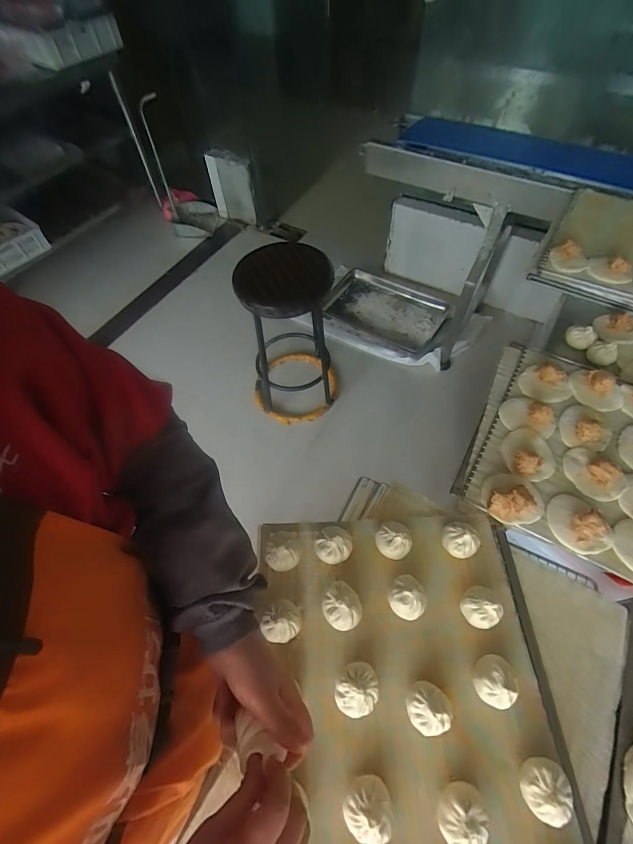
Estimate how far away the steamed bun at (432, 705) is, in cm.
48.6
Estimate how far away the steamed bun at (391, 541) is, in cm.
60.0
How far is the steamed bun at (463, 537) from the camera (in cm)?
59.6
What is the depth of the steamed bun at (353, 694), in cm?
50.3
